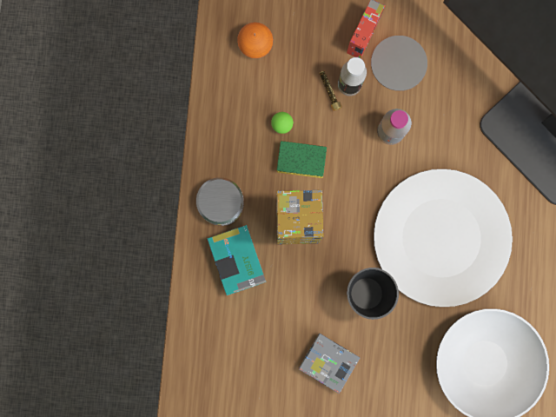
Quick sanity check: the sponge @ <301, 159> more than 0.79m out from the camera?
Yep.
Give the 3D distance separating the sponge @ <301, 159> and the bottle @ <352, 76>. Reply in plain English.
Around 0.18m.
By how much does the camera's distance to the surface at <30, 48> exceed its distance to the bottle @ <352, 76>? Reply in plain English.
It's 1.08m farther away.
